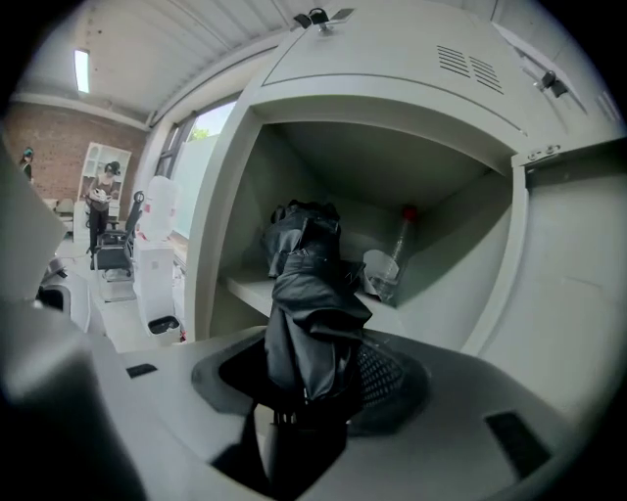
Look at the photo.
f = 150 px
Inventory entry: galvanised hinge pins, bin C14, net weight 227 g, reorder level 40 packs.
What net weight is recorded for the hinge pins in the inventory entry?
227 g
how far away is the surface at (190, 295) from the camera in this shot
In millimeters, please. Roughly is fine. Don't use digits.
One hundred forty-five millimetres
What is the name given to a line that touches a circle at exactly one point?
Such a line is called a tangent.
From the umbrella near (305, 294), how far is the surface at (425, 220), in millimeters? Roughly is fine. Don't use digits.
Three hundred twenty-four millimetres
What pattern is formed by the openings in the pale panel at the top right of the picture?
The openings form two groups of parallel slots.
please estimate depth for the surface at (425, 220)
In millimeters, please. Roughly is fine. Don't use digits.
Two hundred seventy-four millimetres
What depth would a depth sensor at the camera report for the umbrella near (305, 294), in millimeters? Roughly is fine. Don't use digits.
Eighty-six millimetres
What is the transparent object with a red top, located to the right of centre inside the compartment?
It is a clear plastic bottle with a red cap.
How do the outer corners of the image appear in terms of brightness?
Very dark, almost black
